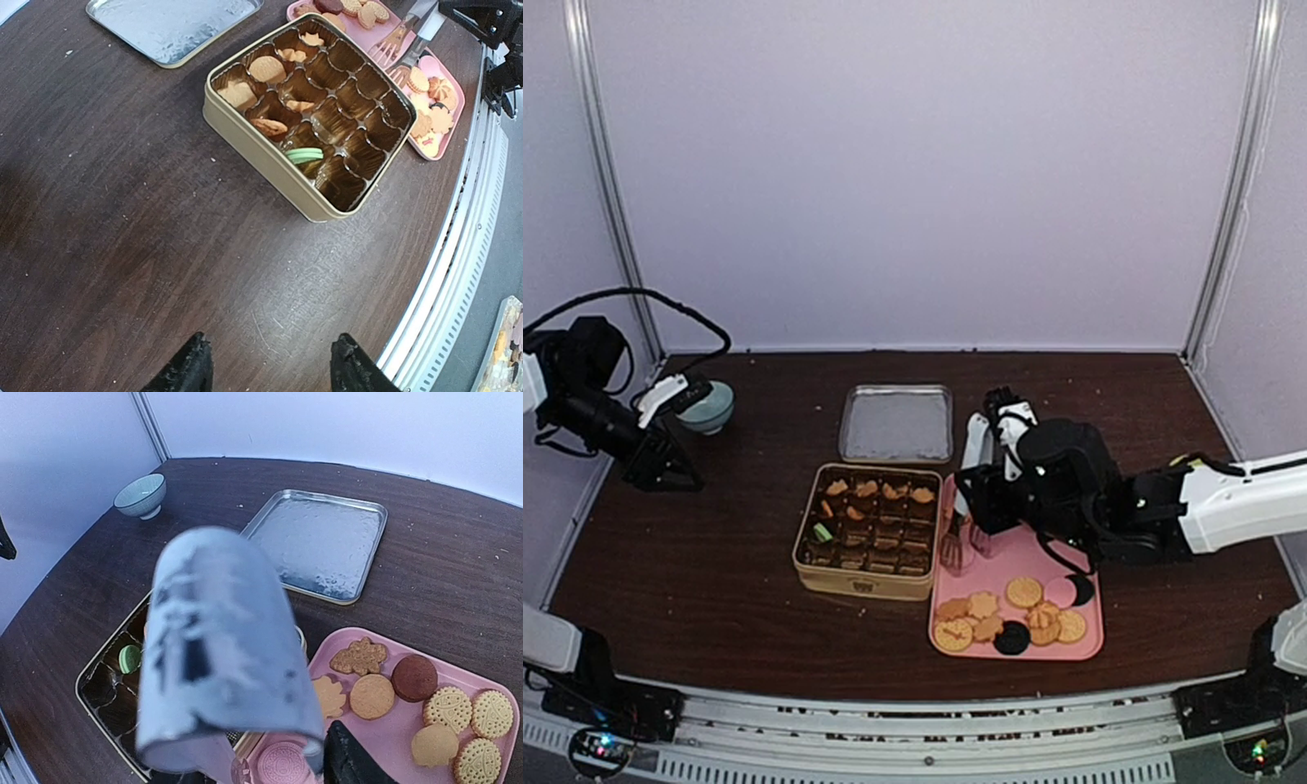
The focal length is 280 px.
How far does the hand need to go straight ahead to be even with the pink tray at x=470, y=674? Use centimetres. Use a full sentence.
In the pointing direction, the distance still to close between the jaws and the pink tray at x=470, y=674 is 9.2 cm.

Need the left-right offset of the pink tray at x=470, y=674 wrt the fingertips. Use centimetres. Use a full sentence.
Measured left/right from the fingertips, the pink tray at x=470, y=674 sits 19.2 cm to the right.

